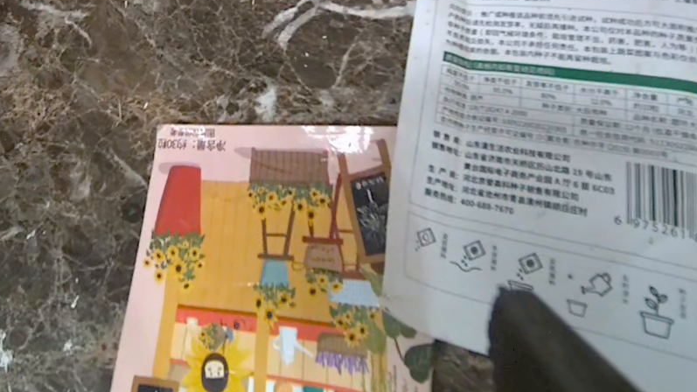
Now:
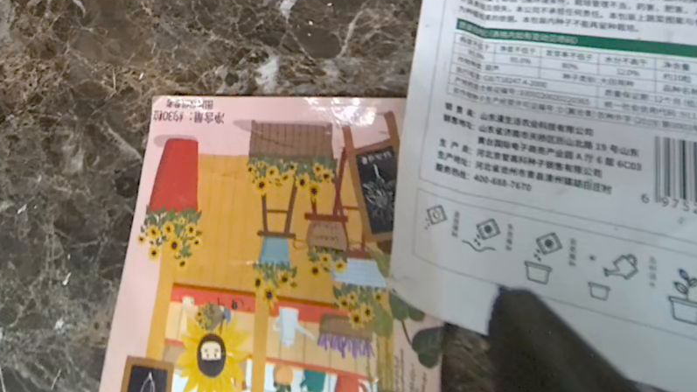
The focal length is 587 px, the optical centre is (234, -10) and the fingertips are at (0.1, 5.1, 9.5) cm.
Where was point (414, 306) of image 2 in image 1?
[405, 324]
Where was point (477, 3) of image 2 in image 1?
[462, 37]
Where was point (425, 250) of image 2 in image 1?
[416, 271]
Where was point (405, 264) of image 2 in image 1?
[397, 284]
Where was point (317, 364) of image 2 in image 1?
[315, 381]
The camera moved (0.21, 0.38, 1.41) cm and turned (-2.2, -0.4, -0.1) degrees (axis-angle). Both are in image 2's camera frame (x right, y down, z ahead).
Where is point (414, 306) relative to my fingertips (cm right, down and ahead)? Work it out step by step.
Same point in image 1: (405, 324)
Lens distortion: small, but non-square pixels can throw off triangulation
Depth by eye ≈ 16.7 cm
Right of the camera ≈ 5.1 cm
Down from the camera ≈ 8.4 cm
Offset = (right, down, depth) - fingertips = (5.1, 8.4, 16.7) - (0.1, 5.1, 9.5) = (5.0, 3.3, 7.2) cm
If I closed now, would that point be between the fingertips? no
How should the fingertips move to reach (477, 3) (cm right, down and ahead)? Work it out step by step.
Same point in image 1: (462, 37)
Lens distortion: small, but non-square pixels can throw off triangulation
Depth by eye ≈ 20.4 cm
Right of the camera = (x - centre x) × depth / focal length = (477 - 234) × 20.4 / 587 = 8.4 cm
Down from the camera = (y - centre y) × depth / focal length = (3 - (-10)) × 20.4 / 587 = 0.5 cm
Offset = (right, down, depth) - fingertips = (8.4, 0.5, 20.4) - (0.1, 5.1, 9.5) = (8.3, -4.6, 10.9) cm
If I closed now, would that point be between the fingertips? no
